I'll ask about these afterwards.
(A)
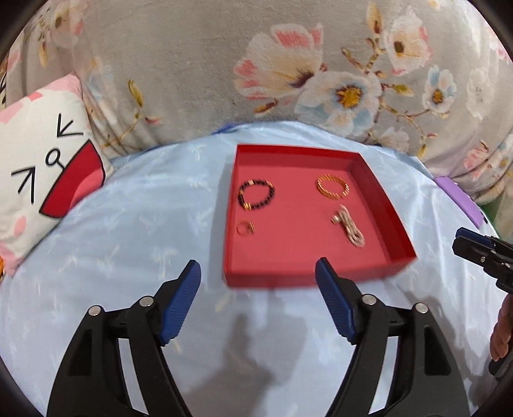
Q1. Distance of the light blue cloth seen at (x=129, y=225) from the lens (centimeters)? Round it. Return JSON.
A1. {"value_cm": 27}

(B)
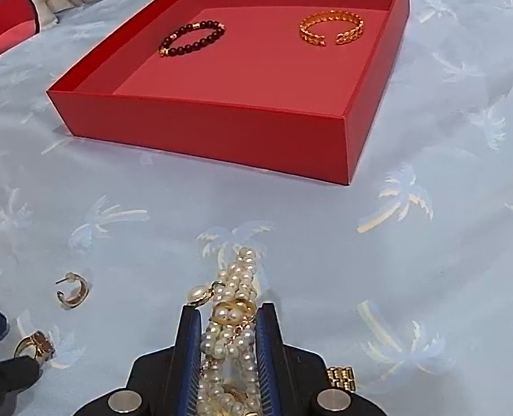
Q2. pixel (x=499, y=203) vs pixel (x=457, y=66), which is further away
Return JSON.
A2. {"value": "pixel (x=457, y=66)"}

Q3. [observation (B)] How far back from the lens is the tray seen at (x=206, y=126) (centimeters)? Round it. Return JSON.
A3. {"value_cm": 25}

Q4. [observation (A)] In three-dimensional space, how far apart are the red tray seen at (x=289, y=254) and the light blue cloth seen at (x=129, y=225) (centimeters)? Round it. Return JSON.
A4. {"value_cm": 25}

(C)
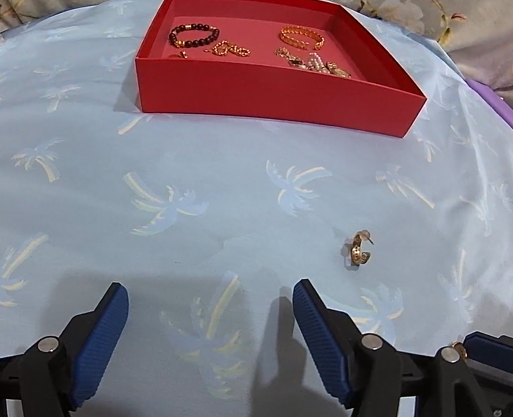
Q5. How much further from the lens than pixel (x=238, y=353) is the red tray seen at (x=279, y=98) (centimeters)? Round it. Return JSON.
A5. {"value_cm": 10}

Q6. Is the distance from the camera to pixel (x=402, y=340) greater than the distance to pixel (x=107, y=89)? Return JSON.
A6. {"value": false}

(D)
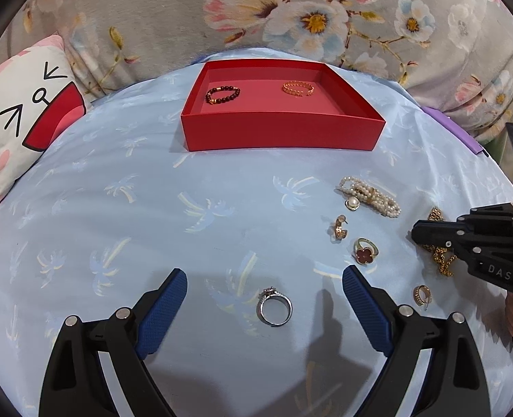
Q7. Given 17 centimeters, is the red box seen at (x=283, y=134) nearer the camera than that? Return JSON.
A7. {"value": false}

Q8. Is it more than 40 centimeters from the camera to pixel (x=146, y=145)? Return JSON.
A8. {"value": false}

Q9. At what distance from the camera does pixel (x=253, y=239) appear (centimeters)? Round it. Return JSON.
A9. {"value_cm": 15}

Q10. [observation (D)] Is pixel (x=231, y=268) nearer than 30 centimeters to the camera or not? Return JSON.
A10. {"value": true}

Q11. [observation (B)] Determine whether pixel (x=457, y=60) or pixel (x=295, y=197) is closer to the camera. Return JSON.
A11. {"value": "pixel (x=295, y=197)"}

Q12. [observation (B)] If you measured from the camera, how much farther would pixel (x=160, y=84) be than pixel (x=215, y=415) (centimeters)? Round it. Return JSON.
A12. {"value_cm": 24}

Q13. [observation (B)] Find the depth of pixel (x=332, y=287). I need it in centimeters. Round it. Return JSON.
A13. {"value_cm": 20}

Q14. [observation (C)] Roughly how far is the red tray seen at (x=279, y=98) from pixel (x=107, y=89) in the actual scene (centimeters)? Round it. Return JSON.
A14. {"value_cm": 15}

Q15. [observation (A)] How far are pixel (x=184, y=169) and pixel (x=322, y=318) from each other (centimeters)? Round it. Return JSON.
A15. {"value_cm": 33}

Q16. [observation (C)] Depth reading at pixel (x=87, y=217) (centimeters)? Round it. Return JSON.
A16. {"value_cm": 14}

